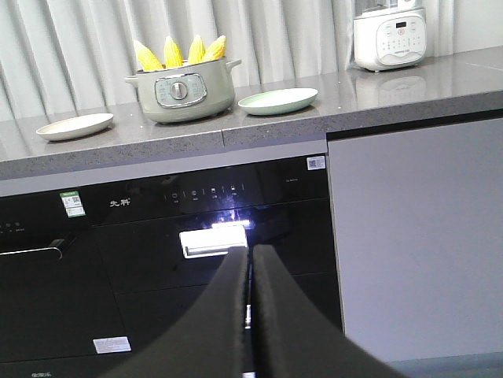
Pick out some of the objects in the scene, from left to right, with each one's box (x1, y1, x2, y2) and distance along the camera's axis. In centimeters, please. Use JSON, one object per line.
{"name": "white plate", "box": [36, 113, 113, 141], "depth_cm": 111.6}
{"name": "gray slow cooker pot", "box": [125, 57, 241, 123], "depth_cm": 93.4}
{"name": "yellow corn cob", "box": [134, 40, 163, 71], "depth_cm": 101.9}
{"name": "yellow corn cob", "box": [164, 36, 183, 69], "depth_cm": 107.4}
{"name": "yellow corn cob", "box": [188, 35, 205, 65], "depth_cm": 108.1}
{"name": "yellow corn cob", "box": [201, 35, 226, 61], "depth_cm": 101.8}
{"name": "white plate", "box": [238, 88, 318, 115], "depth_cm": 100.8}

